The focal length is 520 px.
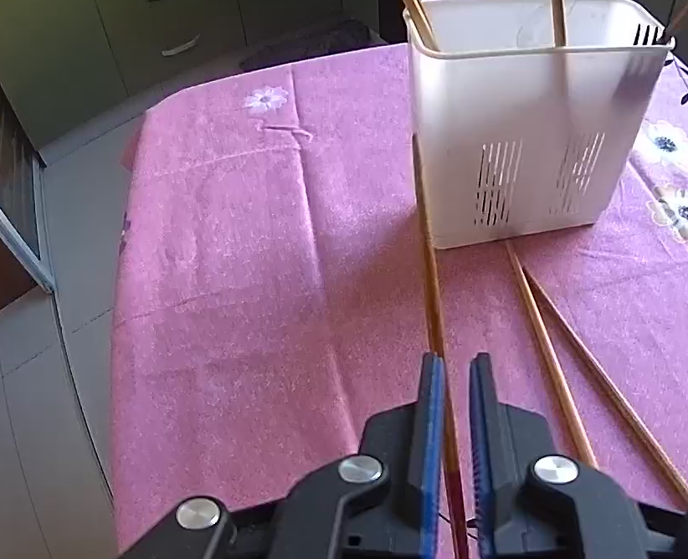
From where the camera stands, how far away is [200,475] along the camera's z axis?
11.12 inches

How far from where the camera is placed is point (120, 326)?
0.346m

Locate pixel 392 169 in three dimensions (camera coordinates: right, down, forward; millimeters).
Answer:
(37, -87, 401)

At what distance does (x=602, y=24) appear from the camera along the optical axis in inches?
10.10

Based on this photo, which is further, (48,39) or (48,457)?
(48,39)

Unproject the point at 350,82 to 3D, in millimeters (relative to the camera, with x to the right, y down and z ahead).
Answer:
(1, -190, 476)

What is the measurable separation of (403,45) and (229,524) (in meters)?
0.529

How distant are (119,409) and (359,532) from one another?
0.287m

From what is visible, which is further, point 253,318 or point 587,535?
point 253,318

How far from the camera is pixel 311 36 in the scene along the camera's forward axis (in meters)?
1.825

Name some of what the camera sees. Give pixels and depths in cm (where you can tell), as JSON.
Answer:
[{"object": "white slotted utensil basket", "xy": [526, 130], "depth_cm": 26.0}, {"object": "chopstick", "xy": [430, 264]}, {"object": "pink flowered tablecloth", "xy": [259, 264], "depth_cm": 36.4}]

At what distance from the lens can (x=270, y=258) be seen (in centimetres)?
36.5

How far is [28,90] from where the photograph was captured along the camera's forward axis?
1410mm

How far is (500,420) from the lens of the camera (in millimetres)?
93

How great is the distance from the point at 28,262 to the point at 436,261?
1.271m

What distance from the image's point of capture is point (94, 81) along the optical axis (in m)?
1.534

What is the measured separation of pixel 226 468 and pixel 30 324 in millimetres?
1288

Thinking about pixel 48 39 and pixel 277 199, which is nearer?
pixel 277 199
